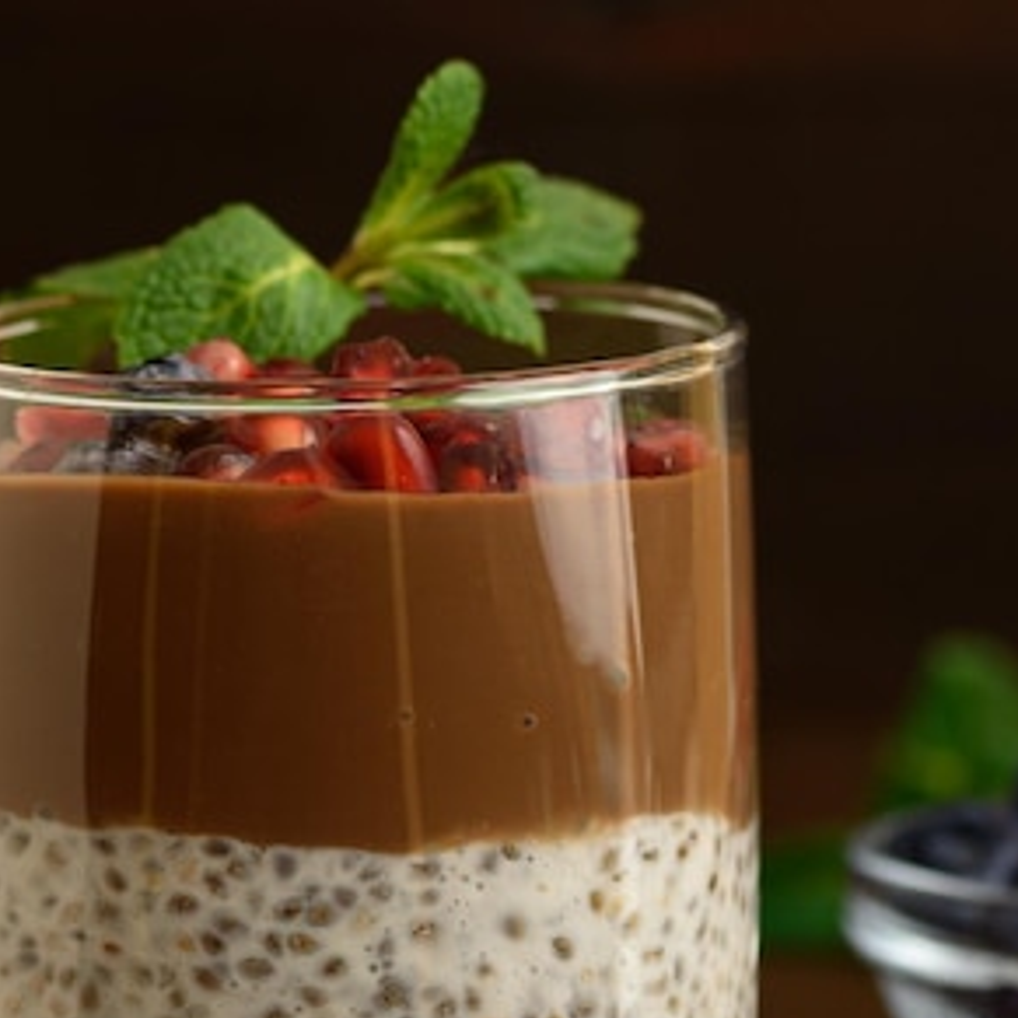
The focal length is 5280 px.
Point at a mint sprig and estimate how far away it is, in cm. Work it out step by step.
Pixel: (379, 264)
Edge pixels: (36, 341), (631, 208)
Apparent size = sqrt((631 - 36)**2 + (341 - 208)**2) = 610 px
Real size ~ 5.9 cm
Depth = focal length * real size / apparent size = 5280 * 5.9 / 610 = 51.1 cm
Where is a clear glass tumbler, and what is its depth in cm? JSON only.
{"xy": [344, 862], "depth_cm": 48.1}
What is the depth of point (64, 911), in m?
0.487
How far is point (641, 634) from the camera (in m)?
0.489
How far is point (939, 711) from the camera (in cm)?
70.0
